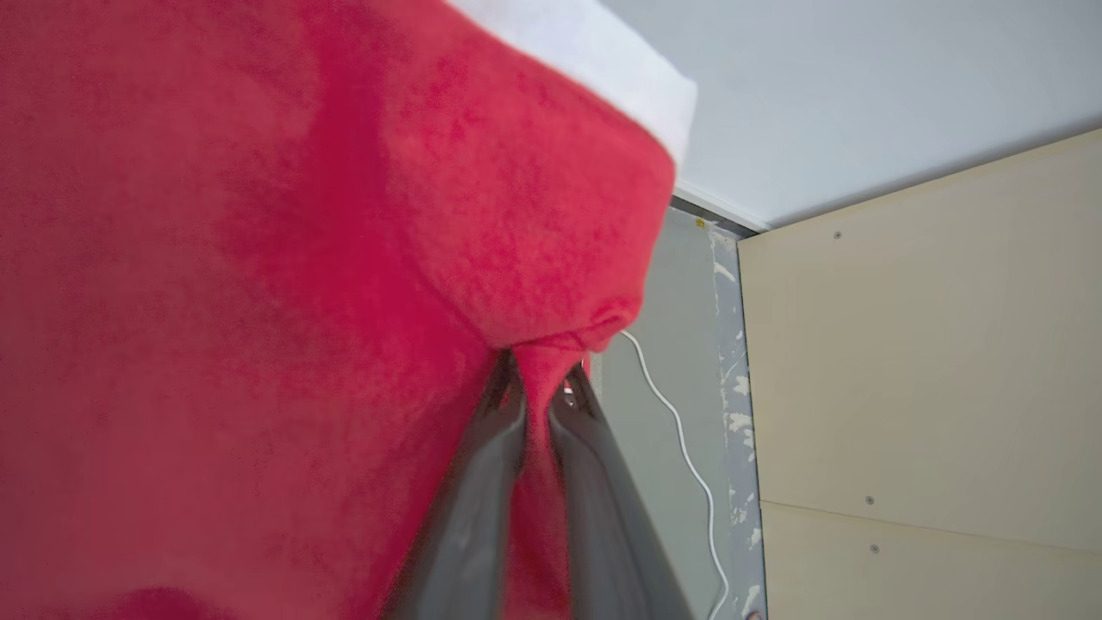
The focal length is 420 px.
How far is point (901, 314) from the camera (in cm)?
67.1
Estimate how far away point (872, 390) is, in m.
0.711
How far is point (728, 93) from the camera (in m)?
0.538
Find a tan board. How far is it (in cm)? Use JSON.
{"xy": [924, 294], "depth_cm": 64.3}
